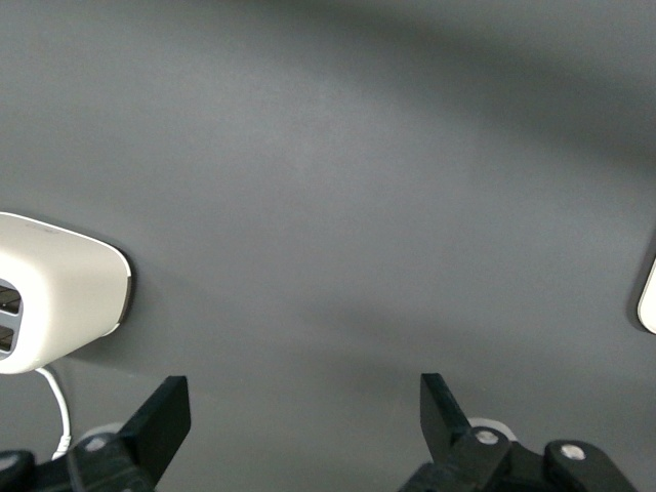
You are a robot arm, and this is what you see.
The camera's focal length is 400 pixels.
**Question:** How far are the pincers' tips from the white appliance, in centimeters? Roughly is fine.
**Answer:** 37 cm

